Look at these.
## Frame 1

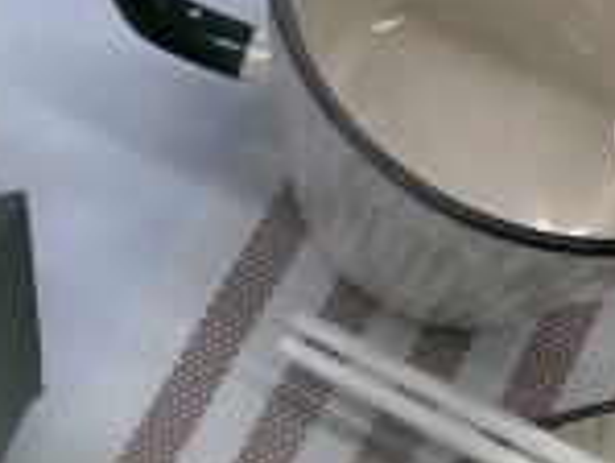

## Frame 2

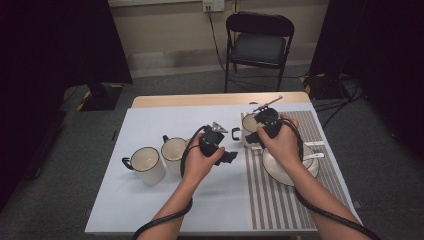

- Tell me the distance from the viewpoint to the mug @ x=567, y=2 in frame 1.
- 213 millimeters
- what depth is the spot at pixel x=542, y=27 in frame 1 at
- 226 millimeters
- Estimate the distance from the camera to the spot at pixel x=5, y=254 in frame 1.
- 82 millimeters
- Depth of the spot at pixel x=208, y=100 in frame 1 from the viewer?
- 222 millimeters
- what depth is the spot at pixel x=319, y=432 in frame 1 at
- 204 millimeters
